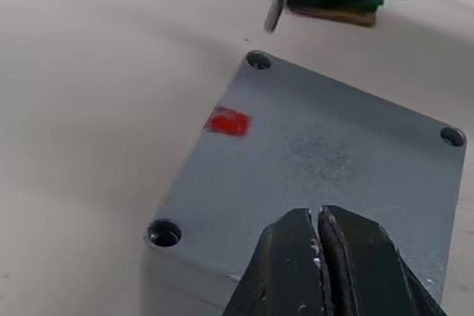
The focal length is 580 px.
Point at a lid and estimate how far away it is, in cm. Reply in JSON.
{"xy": [319, 152], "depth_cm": 16.5}
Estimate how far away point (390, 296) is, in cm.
6.8
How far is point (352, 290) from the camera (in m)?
0.069
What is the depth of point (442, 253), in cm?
14.6
